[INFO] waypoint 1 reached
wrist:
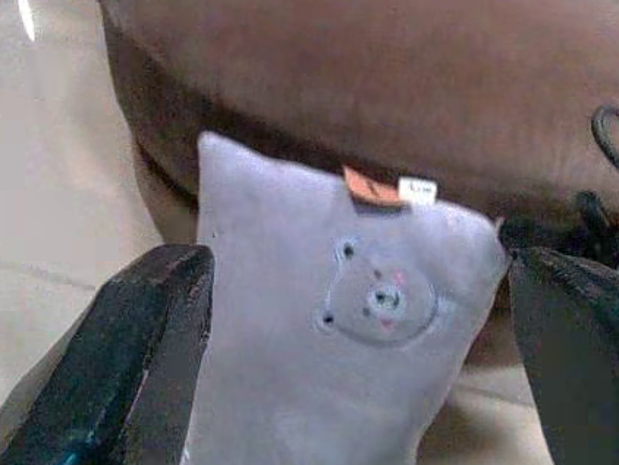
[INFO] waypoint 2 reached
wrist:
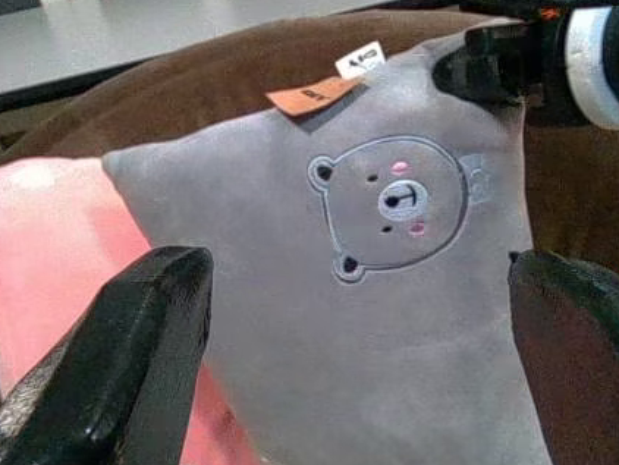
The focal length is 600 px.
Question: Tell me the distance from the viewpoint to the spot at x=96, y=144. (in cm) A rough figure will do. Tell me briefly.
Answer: Around 68cm.

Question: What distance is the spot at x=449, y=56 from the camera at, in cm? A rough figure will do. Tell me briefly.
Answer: Roughly 33cm from the viewpoint.

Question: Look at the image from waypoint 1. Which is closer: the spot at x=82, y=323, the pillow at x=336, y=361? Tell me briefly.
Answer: The spot at x=82, y=323 is in front.

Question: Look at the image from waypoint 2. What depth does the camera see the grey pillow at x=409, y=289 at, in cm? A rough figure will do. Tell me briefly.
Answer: Its depth is about 34cm.

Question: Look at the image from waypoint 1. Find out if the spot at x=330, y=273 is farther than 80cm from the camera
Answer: no

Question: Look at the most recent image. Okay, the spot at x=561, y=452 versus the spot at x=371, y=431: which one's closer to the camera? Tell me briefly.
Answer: It's the spot at x=561, y=452.

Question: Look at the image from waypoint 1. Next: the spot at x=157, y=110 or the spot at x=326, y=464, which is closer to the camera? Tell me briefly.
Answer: The spot at x=326, y=464 is in front.

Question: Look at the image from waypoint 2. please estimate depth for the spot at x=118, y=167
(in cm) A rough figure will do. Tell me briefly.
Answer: Approximately 39cm.

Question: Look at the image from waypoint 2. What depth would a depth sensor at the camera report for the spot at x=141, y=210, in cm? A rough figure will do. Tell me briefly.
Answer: Estimated at 38cm.

